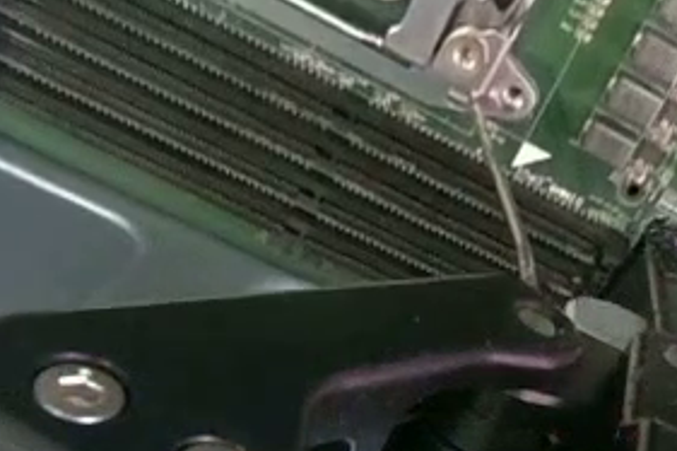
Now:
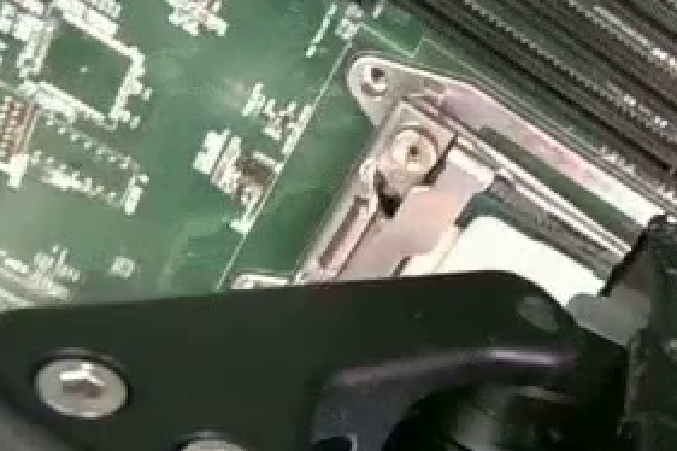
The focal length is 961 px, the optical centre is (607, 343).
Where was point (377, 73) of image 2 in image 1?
out of view
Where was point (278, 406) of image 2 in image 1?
on the gripper
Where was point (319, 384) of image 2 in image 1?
on the gripper
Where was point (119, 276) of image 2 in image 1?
out of view
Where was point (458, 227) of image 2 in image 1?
out of view
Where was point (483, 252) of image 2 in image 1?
out of view
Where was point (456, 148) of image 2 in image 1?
out of view
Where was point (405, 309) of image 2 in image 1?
on the gripper
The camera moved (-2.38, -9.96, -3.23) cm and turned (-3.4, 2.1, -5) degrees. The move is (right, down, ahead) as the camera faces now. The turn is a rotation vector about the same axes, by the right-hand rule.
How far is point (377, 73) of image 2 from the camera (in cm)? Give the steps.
Same point in image 1: out of view, so can't triangulate
Depth ≈ 17.4 cm
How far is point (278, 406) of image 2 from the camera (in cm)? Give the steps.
Same point in image 1: it moves with the camera, so can't triangulate
Depth ≈ 7.8 cm
